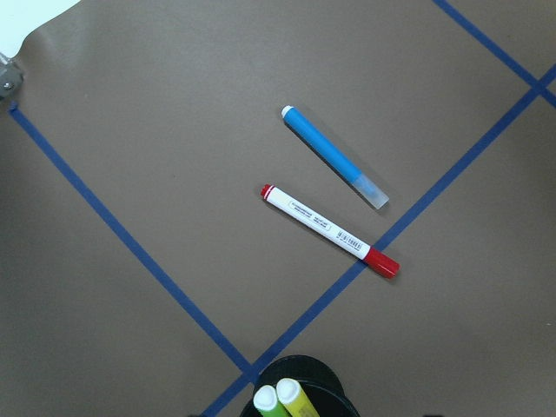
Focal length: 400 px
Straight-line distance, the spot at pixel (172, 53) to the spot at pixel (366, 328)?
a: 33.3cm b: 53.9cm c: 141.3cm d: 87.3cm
a

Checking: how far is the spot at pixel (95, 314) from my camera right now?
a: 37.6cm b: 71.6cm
a

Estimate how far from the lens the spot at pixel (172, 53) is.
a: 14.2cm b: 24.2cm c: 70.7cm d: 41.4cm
d

